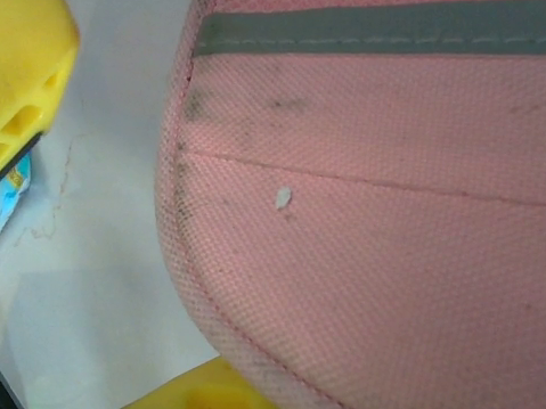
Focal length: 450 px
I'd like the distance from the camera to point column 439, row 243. Roughly 6.1cm.
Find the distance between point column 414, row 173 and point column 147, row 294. My estimate is 26.5cm.
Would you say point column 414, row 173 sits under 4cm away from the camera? No.
